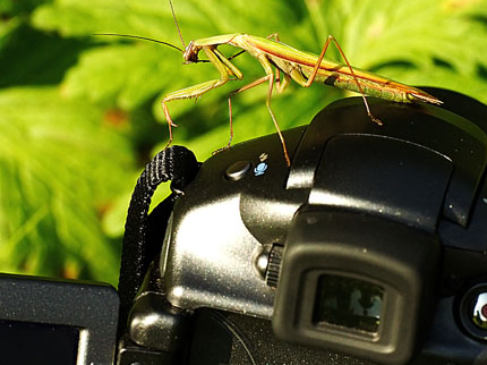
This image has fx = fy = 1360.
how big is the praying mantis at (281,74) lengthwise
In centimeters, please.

6.9 cm

